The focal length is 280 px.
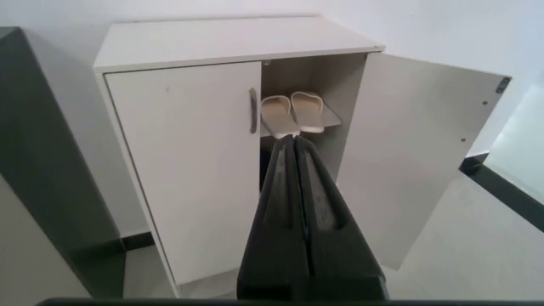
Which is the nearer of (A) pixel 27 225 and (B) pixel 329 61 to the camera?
(A) pixel 27 225

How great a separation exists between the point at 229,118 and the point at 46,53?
0.50m

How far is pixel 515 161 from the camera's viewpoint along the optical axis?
5.167 ft

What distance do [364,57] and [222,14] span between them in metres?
0.39

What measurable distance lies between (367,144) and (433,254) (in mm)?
757

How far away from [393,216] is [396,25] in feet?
2.07

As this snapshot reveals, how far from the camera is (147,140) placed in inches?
21.98

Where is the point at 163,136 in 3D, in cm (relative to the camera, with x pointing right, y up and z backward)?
(-22.1, 4.2, -56.6)

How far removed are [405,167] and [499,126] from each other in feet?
4.07

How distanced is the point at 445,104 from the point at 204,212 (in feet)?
2.10

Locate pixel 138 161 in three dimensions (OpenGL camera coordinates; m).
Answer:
(-0.278, -0.009, -0.579)

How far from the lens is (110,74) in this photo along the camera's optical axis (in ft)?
1.52

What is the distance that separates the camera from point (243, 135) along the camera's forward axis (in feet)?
2.08

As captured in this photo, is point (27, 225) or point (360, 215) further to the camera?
point (360, 215)

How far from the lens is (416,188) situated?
767 millimetres

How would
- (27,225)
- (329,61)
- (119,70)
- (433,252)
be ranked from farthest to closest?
(433,252)
(329,61)
(27,225)
(119,70)

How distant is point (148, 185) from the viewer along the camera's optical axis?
2.042 ft

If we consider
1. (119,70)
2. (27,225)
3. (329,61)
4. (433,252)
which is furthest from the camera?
(433,252)

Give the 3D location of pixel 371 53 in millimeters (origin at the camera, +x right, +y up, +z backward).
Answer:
(229, 240, -639)

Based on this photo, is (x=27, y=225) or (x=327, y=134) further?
(x=327, y=134)

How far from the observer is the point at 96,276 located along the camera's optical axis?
79.4 cm

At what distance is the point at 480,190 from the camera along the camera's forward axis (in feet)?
4.81

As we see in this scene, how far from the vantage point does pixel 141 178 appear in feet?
1.98
